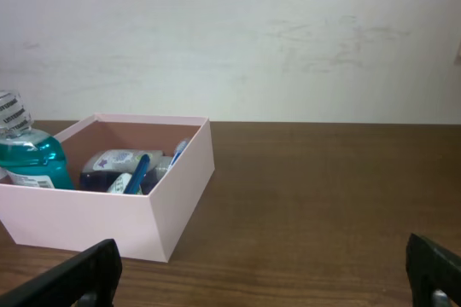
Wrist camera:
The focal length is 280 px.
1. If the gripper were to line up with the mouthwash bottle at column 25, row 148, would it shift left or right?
left
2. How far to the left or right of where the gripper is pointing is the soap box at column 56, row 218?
left: 8.1 inches
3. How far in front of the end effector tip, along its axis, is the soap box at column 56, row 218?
6.2 inches
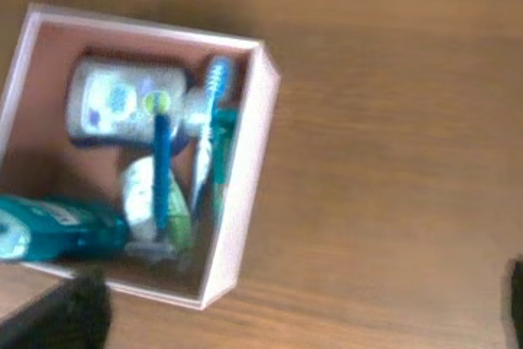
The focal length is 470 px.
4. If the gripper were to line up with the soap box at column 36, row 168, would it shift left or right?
left
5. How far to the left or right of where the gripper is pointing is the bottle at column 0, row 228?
left: 7.4 inches
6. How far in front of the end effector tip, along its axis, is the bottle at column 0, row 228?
6.7 inches
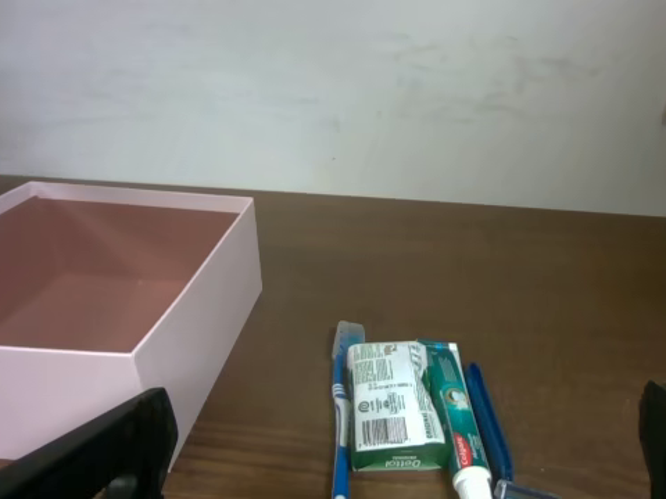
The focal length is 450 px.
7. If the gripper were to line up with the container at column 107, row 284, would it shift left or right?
left
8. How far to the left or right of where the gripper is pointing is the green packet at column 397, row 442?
right: 0.1 inches
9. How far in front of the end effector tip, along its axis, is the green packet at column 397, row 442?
4.4 inches
